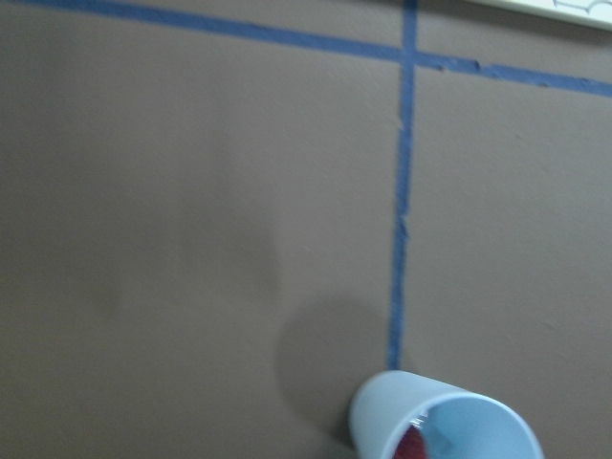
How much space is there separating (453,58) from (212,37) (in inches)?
6.11

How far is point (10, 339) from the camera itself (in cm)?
24.1

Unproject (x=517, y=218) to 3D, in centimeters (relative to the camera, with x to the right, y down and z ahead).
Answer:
(14.0, -0.9, 29.4)

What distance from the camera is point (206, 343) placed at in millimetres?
258

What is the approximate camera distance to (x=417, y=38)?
0.947ft

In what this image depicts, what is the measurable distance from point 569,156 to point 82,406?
13.49 inches

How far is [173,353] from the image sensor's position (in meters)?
0.255

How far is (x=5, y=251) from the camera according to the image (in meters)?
0.243

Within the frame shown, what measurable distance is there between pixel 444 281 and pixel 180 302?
0.535 feet

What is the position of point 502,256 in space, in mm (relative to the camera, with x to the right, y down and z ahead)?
(128, 16, 291)

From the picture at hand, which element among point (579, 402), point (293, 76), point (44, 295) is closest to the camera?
point (44, 295)

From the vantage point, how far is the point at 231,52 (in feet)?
0.881

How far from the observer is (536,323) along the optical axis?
293 mm

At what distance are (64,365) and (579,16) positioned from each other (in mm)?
396

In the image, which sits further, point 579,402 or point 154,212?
point 579,402

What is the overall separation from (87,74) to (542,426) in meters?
0.356

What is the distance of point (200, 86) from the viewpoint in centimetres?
26.5

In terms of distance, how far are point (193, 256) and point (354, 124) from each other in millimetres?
127

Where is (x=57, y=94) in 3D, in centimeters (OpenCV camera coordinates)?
(-14.1, -7.8, 25.1)

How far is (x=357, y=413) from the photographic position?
250 millimetres

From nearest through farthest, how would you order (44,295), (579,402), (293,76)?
(44,295) → (293,76) → (579,402)

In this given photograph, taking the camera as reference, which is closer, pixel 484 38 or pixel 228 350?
pixel 228 350

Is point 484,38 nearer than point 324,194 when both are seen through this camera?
No
